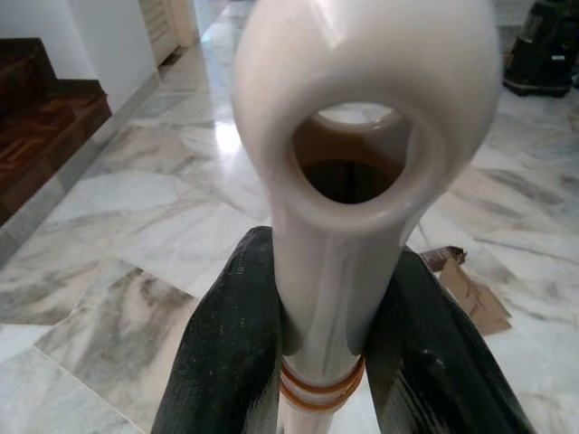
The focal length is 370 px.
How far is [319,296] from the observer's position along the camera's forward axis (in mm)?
63

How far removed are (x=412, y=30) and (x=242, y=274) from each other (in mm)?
50

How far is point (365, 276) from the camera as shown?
0.060 meters

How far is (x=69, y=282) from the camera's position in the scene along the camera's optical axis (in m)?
1.013

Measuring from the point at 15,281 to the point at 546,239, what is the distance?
5.003 ft

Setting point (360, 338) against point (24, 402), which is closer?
point (360, 338)

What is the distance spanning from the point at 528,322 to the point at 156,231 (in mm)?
1050

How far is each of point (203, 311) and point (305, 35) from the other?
4.9 cm

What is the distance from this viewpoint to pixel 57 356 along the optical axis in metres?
0.855

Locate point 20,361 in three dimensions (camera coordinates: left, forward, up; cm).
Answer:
(63.3, 85.1, -33.4)

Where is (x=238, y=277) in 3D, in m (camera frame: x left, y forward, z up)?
(0.011, 0.071, -0.012)

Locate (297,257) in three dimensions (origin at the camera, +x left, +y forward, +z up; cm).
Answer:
(-0.1, 5.9, -0.6)

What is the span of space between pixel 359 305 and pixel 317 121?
3.4 cm

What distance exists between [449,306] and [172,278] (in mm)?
1018

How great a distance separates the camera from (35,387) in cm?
80.7

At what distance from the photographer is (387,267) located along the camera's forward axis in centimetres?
6.2

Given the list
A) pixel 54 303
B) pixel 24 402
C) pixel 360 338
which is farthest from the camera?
pixel 54 303

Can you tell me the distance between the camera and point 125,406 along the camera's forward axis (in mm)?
771

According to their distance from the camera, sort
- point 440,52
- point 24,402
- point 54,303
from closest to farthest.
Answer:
point 440,52
point 24,402
point 54,303

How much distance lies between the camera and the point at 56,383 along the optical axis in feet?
2.658

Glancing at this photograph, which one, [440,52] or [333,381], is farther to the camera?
[333,381]

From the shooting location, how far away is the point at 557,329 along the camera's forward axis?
86.9 centimetres
